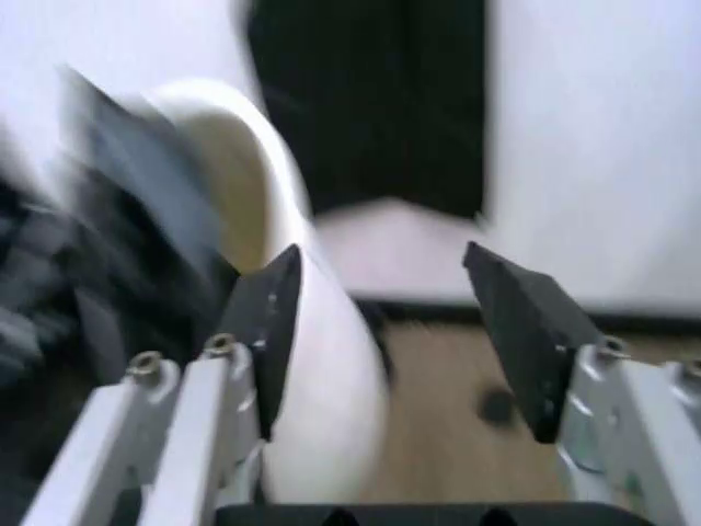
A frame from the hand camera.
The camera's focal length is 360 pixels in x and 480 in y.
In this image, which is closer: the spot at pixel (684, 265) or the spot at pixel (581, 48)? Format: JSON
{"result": "spot at pixel (581, 48)"}
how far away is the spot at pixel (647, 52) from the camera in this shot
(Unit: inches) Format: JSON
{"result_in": 15.4}
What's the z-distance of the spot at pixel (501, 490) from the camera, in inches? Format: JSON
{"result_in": 19.5}
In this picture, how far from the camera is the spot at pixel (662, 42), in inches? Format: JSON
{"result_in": 15.1}
